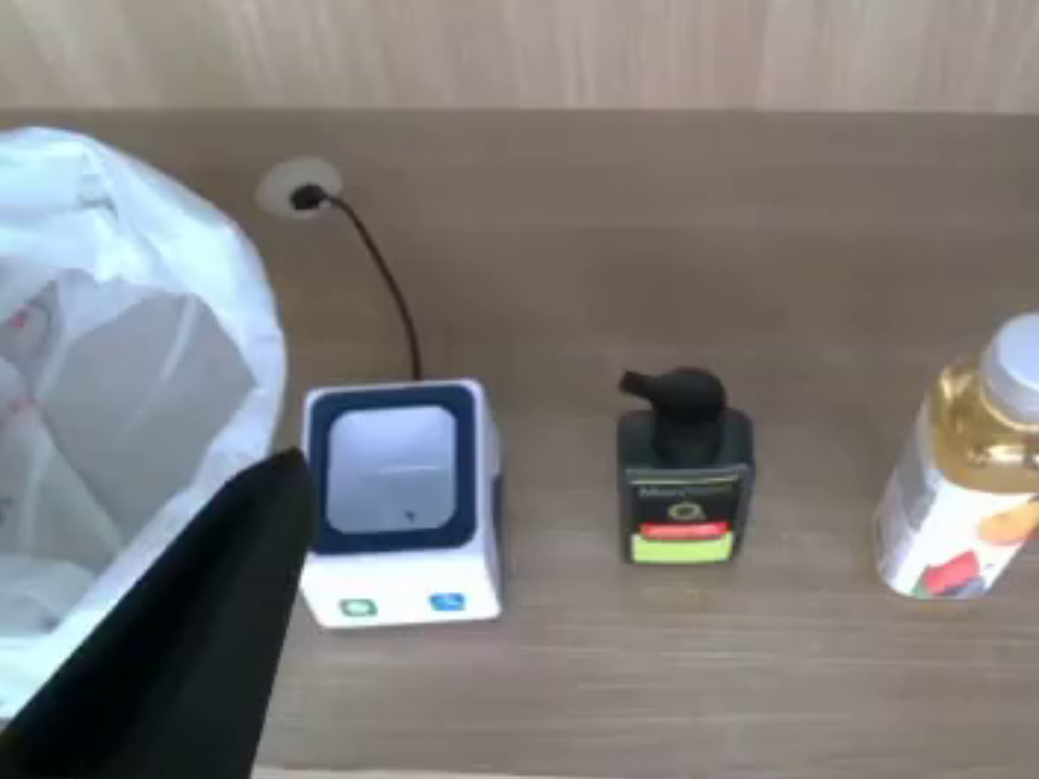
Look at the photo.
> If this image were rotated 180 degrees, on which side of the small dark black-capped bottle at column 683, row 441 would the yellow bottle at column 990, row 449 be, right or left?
Left
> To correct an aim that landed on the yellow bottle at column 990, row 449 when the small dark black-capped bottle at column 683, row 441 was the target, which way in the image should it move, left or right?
Left
